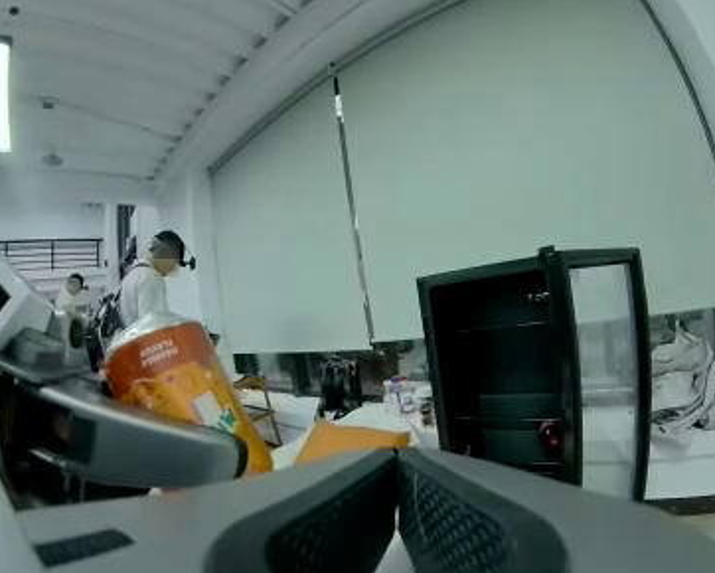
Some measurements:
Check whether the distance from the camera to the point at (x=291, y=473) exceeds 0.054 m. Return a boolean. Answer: true
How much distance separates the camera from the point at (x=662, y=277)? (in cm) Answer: Estimated at 78.4 cm.
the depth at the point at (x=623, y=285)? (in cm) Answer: Around 64.1 cm.
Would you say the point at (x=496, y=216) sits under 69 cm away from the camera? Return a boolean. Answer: false
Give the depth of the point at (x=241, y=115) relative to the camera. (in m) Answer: Depth: 2.268 m.
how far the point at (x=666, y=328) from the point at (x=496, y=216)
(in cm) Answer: Estimated: 84.5 cm.
